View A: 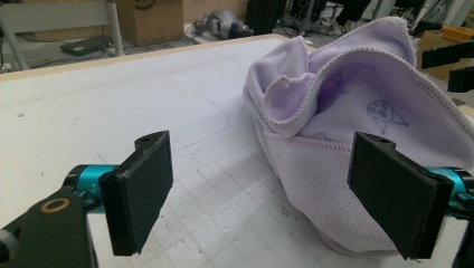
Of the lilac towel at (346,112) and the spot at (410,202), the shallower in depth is the spot at (410,202).
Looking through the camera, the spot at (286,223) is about 19 centimetres away.
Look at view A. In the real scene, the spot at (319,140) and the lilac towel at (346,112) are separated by 3 centimetres, point to point.
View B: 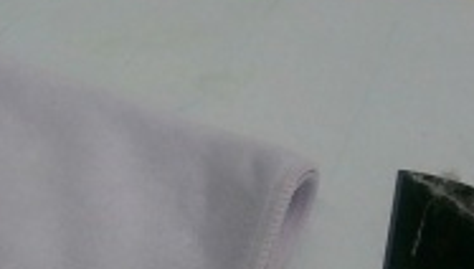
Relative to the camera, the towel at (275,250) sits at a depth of 21 centimetres.
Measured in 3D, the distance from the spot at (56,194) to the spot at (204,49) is 13 centimetres.
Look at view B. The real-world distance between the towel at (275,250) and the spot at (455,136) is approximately 11 centimetres.
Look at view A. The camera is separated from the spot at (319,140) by 16 centimetres.
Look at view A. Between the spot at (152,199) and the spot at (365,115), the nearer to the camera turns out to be the spot at (152,199).
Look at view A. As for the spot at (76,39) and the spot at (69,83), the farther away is the spot at (76,39).
